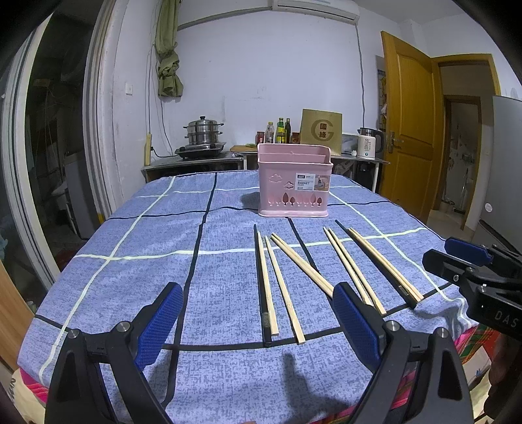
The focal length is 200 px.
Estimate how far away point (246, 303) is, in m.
0.21
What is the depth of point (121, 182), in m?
1.01
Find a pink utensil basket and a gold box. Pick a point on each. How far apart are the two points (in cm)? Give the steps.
Pink utensil basket: at (293, 182), depth: about 37.2 cm
Gold box: at (321, 130), depth: about 118.2 cm
Difference across the image: about 67.1 cm
Depth difference = 118.2 - 37.2 = 81.0 cm
Total distance = sqrt(difference across the image^2 + depth difference^2) = sqrt(67.1^2 + 81.0^2) = 105.2 cm
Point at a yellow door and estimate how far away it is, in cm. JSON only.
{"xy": [411, 137], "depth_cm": 122.0}
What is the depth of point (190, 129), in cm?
128.5
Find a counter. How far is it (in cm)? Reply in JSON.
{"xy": [195, 161], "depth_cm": 122.4}
